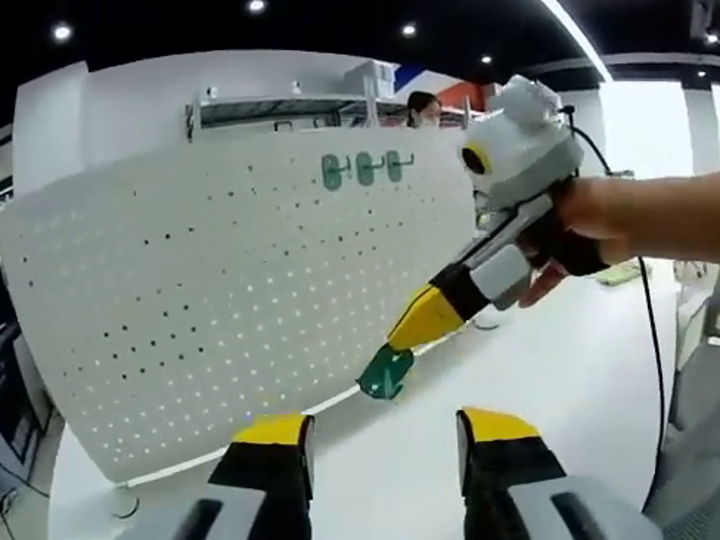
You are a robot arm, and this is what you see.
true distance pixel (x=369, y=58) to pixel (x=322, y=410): 380.4 centimeters.
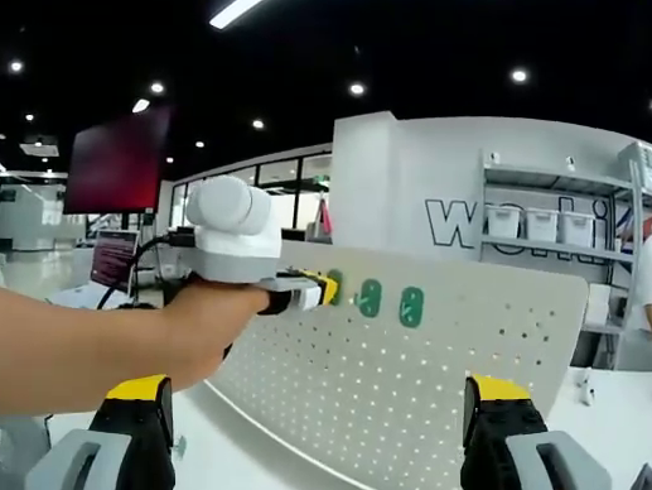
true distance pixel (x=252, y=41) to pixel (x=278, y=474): 318.4 centimeters.
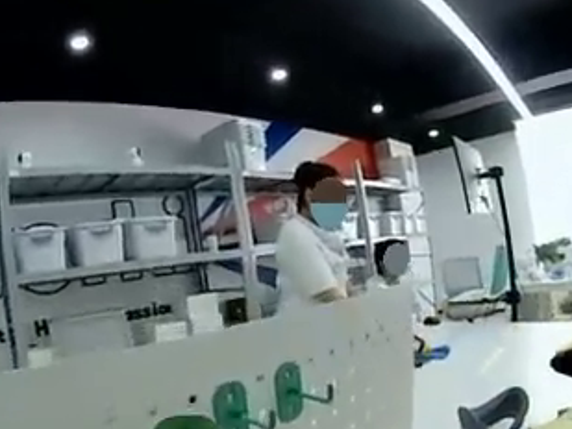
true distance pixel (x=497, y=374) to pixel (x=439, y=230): 448.5 centimeters.
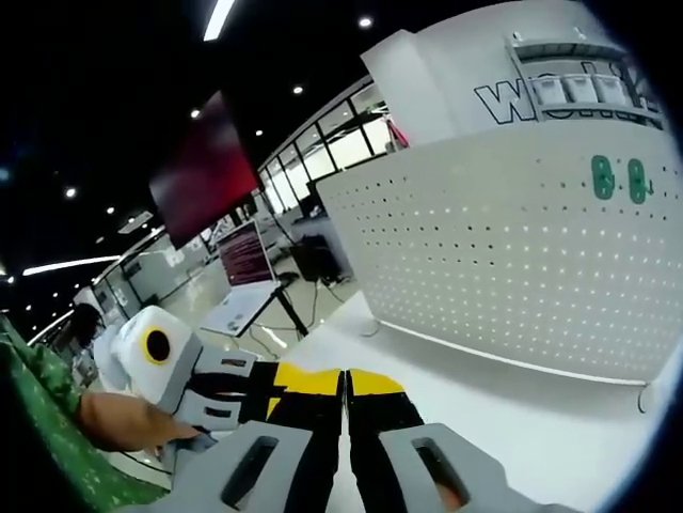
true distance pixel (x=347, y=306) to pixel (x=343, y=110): 399.1 centimeters.
